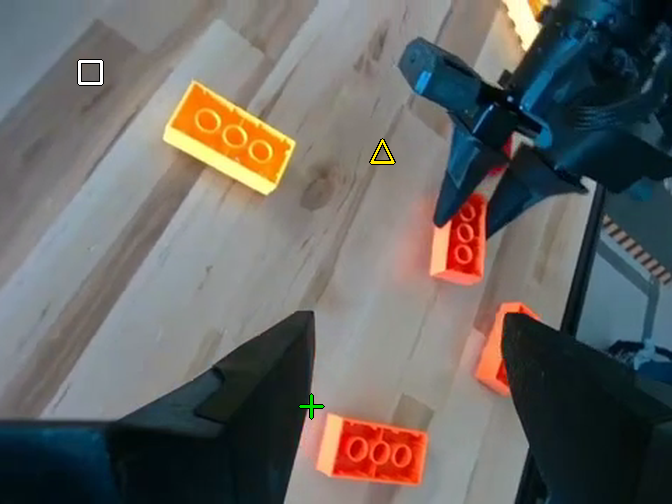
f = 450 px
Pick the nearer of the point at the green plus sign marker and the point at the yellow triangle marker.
point at the green plus sign marker
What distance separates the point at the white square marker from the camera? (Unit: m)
0.250
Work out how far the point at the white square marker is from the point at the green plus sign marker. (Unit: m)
0.222
